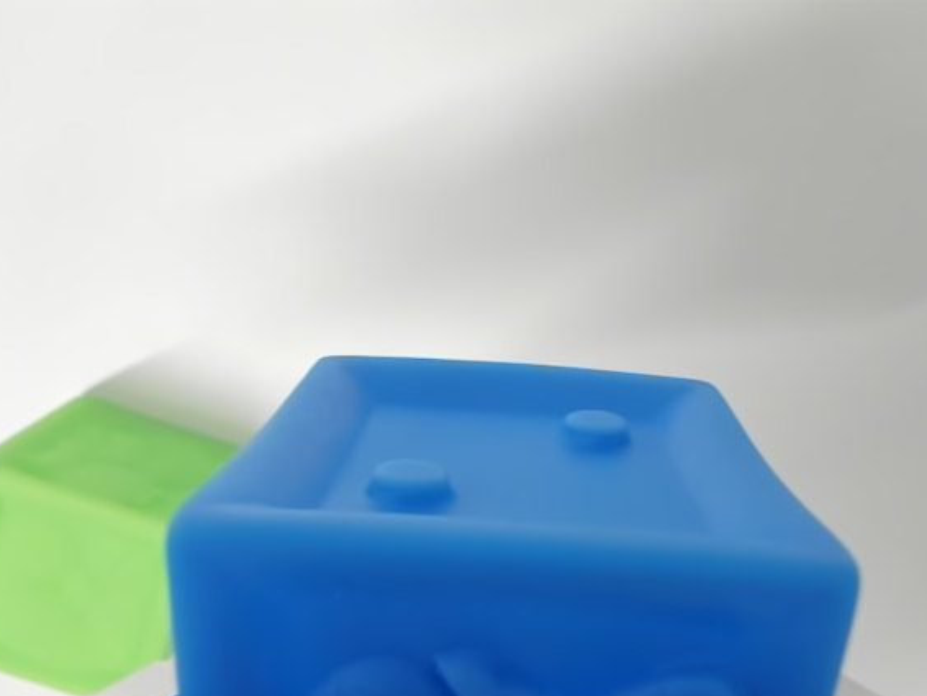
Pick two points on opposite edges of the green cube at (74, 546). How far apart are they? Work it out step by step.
Real span ≈ 7.4 cm
Endpoints: (32, 679), (120, 408)
Span in pixels = √((120 - 32)² + (679 - 408)²) = 285 px
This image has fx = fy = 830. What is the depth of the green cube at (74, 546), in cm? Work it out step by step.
Depth = focal length × real span / span in pixels = 830 × 7.4 / 285 = 21.6 cm
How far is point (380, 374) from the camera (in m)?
0.101
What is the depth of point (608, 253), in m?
0.228
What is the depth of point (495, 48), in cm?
21.3
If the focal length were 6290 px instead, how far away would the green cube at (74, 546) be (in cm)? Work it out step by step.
Depth = focal length × real span / span in pixels = 6290 × 7.4 / 285 = 163.3 cm
